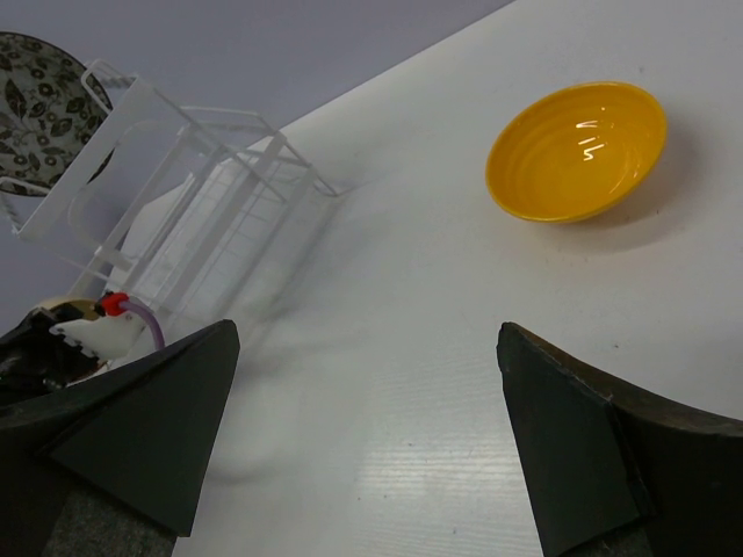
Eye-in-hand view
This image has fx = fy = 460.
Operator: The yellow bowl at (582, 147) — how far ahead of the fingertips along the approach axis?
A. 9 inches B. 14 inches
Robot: A.
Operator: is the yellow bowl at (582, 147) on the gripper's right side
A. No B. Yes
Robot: B.
